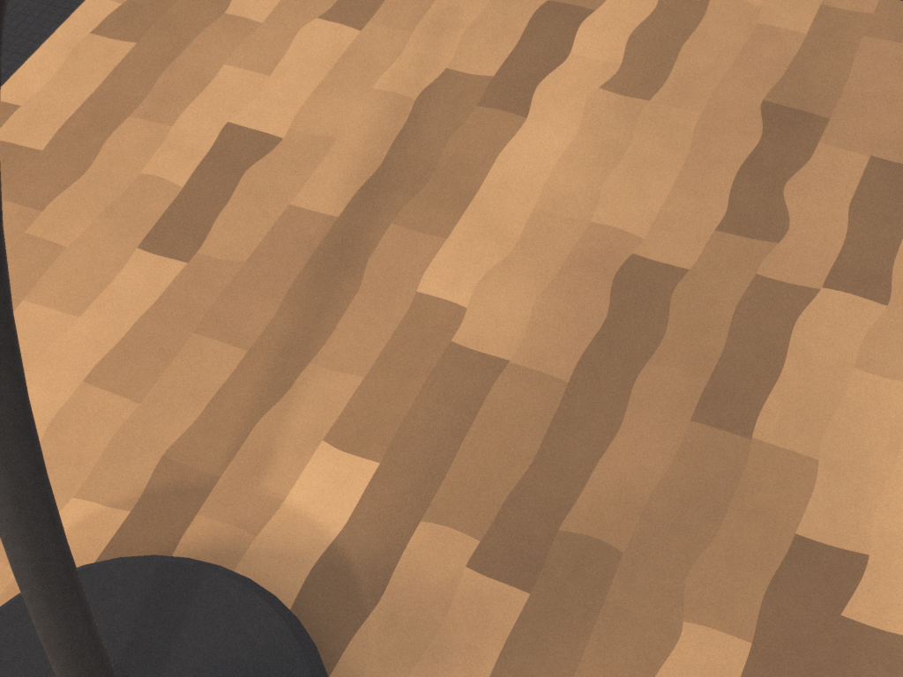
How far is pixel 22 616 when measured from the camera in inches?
19.34

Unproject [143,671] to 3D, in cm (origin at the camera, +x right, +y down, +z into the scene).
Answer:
(-9.5, 10.2, 47.5)

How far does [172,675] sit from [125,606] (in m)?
0.031

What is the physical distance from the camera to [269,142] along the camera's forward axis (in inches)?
26.12

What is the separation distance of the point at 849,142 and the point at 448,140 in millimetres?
167

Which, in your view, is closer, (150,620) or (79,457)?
(150,620)

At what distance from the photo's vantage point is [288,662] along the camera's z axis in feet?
1.555

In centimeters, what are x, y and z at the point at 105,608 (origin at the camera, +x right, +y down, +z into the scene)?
(-11.0, 8.6, 49.1)

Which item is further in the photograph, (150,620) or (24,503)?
(150,620)

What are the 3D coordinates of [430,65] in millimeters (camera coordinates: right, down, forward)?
(-9, -122, 691)

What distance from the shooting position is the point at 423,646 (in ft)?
1.624

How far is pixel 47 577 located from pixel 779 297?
0.310 m

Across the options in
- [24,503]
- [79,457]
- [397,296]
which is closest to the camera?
[24,503]

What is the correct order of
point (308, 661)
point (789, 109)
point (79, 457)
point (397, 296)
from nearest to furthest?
point (308, 661) → point (79, 457) → point (397, 296) → point (789, 109)

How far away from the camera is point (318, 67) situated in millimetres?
695

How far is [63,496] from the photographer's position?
544 millimetres

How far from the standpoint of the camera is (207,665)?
0.475 meters

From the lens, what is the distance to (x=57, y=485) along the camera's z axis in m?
0.548

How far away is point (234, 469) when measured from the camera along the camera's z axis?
0.548 m

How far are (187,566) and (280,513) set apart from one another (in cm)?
4.5

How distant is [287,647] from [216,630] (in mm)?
24

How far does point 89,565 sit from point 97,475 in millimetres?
52

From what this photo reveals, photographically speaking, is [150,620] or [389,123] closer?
[150,620]
